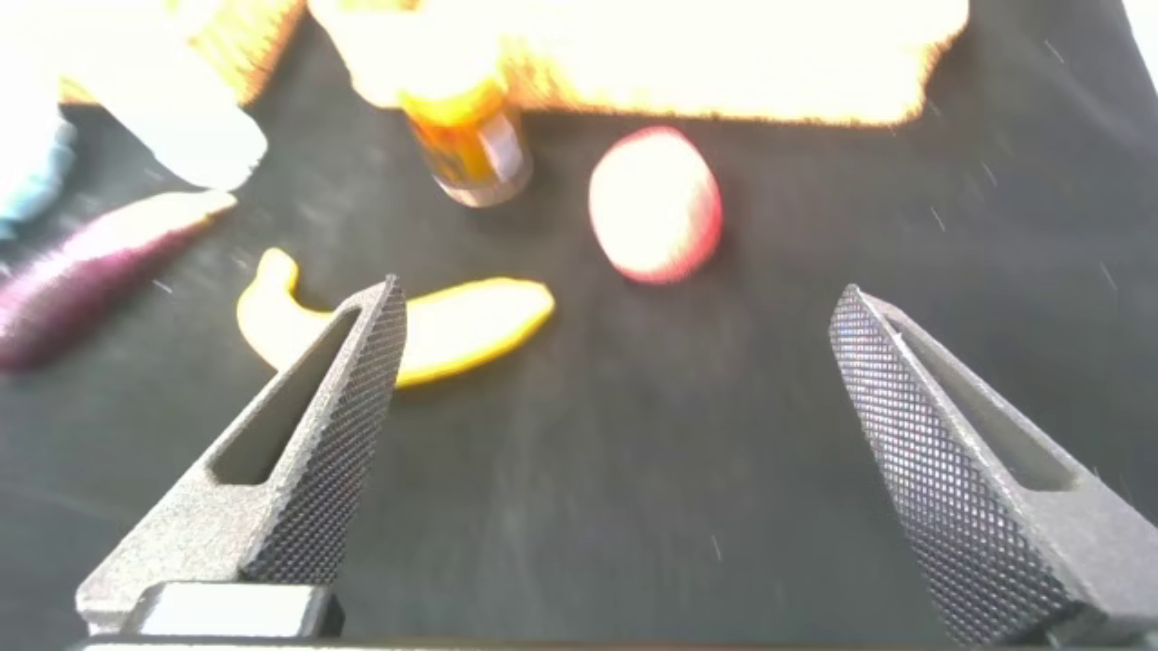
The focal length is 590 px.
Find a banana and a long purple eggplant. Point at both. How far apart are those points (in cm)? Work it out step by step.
Banana: pixel (473, 319), depth ≈ 31.7 cm
Long purple eggplant: pixel (58, 295), depth ≈ 36.0 cm
Difference in the image plane ≈ 26.5 cm
Depth difference = 36.0 - 31.7 = 4.3 cm
Distance = sqrt(difference in the image plane^2 + depth difference^2) = sqrt(26.5^2 + 4.3^2) = 26.8 cm
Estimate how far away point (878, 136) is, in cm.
36.9
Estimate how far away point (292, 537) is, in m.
0.08
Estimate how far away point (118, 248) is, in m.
0.38
